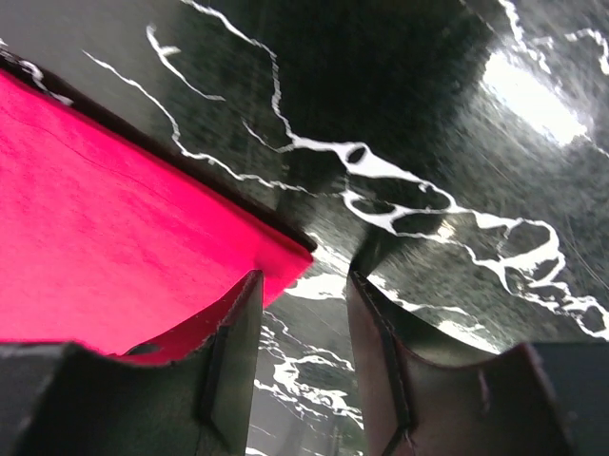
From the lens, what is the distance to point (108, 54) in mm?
116

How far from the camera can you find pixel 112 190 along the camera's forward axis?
149 mm

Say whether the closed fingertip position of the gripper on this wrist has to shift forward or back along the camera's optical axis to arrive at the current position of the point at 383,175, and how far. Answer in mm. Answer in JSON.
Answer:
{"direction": "back", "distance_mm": 30}

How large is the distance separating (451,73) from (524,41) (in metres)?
0.017

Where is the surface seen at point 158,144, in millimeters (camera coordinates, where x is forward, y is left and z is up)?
(132, 53, 31)

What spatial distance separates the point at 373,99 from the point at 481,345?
0.378 feet

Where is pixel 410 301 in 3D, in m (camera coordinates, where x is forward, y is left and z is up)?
(0.152, -0.042, -0.028)

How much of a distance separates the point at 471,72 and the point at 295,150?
55mm

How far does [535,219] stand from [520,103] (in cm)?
3.9

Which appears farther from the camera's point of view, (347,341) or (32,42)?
(347,341)

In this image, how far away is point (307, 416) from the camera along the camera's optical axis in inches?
9.28

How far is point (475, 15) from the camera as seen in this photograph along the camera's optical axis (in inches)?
3.45

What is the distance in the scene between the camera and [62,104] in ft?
0.429

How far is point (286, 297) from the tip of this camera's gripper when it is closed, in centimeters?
2.3

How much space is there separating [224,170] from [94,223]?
0.076 m

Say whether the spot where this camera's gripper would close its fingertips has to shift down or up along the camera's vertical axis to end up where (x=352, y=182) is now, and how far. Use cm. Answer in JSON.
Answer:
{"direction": "up", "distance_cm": 3.6}

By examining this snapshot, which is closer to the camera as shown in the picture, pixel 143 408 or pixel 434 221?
pixel 143 408

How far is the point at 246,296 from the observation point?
11.6 cm

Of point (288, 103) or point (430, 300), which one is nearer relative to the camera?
point (288, 103)

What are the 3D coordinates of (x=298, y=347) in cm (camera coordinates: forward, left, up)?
(19.0, 0.5, -5.9)

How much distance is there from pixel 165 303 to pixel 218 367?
5.00 inches

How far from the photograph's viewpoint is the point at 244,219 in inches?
5.60

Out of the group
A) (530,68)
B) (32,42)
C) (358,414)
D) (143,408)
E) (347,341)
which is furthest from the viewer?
(358,414)

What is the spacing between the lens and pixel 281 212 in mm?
138

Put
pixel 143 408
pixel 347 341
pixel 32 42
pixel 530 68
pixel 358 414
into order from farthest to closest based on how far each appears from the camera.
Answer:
pixel 358 414, pixel 347 341, pixel 32 42, pixel 530 68, pixel 143 408

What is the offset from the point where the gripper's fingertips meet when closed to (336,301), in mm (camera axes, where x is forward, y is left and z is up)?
(13, -14, -11)

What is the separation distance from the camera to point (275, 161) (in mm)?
125
